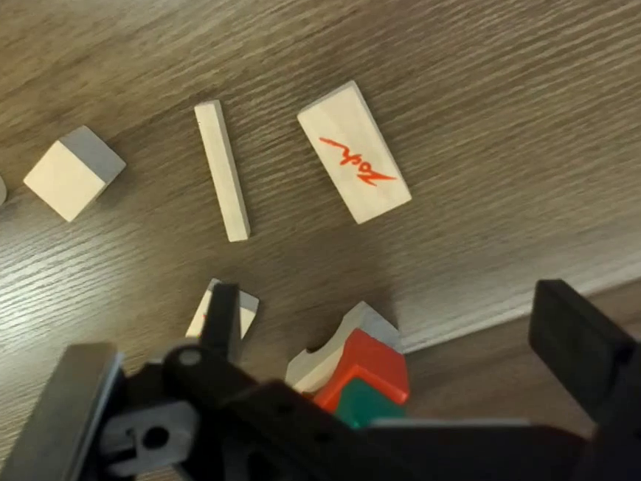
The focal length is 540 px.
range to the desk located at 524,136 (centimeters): 25
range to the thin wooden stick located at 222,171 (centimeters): 26
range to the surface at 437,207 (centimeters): 27
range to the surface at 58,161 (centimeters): 24
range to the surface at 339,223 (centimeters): 27
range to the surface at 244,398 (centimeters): 9
